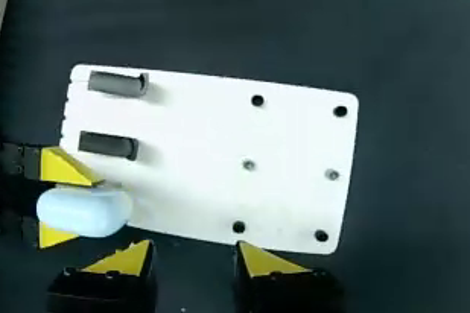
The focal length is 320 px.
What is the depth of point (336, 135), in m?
0.282
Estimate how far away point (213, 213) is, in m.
0.295
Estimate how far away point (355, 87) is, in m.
0.290
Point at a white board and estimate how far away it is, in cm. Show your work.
Pixel: (224, 163)
Edges: (196, 238), (215, 76)
Size in pixels = √((215 - 196)² + (238 - 76)²) = 163 px
True size ≈ 15.7 cm
Distance = focal length · true size / size in pixels = 320 · 15.7 / 163 = 30.8 cm
